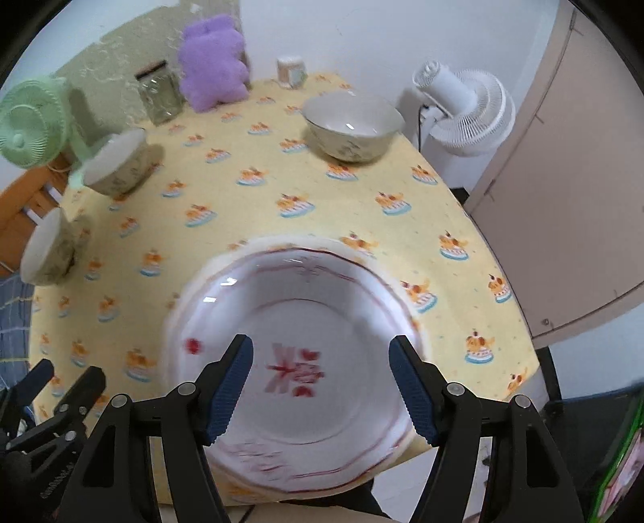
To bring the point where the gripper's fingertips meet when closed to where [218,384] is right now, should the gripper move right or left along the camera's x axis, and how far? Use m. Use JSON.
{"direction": "left", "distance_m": 0.038}

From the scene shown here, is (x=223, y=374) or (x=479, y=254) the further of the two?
(x=479, y=254)

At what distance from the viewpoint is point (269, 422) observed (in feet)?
0.52

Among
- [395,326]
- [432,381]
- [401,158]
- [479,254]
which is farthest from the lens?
[401,158]

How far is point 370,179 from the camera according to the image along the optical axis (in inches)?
11.48

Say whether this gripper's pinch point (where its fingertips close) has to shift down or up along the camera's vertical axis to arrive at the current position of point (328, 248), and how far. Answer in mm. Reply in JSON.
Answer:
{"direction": "up", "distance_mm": 58}

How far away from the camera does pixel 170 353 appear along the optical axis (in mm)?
161

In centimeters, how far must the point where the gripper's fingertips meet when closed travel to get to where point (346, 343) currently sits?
6.4

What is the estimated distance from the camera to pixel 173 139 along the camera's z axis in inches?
13.43

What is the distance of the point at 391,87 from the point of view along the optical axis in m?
0.55

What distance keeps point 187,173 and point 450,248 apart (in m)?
0.36

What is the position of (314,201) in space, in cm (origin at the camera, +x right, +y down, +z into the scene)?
(-0.6, -8.4, 27.3)

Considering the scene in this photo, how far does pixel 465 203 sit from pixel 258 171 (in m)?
1.29

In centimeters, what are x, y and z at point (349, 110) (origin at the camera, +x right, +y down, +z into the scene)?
(4.1, -22.8, 28.5)

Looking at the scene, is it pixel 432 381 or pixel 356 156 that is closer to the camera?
pixel 432 381

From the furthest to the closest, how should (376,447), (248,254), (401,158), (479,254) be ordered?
1. (401,158)
2. (479,254)
3. (248,254)
4. (376,447)

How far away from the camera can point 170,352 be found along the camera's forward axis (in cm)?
16.1

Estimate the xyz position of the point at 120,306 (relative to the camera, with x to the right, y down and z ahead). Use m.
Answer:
(-0.228, 0.035, 0.216)

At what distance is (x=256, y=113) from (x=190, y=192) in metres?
0.21

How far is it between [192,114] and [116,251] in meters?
0.33

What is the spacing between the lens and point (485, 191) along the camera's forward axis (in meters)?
1.01

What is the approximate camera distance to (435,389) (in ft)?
0.24

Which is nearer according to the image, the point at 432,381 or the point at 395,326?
the point at 432,381

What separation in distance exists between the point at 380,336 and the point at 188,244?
0.718 ft

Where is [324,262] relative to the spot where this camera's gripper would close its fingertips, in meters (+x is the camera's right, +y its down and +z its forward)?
(0.002, -0.046, 0.057)

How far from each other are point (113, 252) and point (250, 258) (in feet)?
0.75

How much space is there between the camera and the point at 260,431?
0.15 metres
